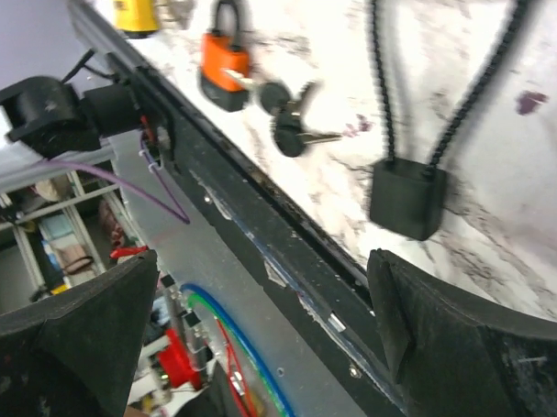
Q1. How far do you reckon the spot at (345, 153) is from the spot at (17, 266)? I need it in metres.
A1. roughly 2.818 metres

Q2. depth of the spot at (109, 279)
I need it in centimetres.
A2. roughly 10.9 centimetres

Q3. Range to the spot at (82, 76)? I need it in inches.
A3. roughly 27.2 inches

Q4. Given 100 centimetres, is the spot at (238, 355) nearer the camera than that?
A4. yes

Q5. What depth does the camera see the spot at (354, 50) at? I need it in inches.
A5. roughly 6.9 inches

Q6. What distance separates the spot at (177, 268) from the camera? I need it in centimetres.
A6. roughly 74.6 centimetres

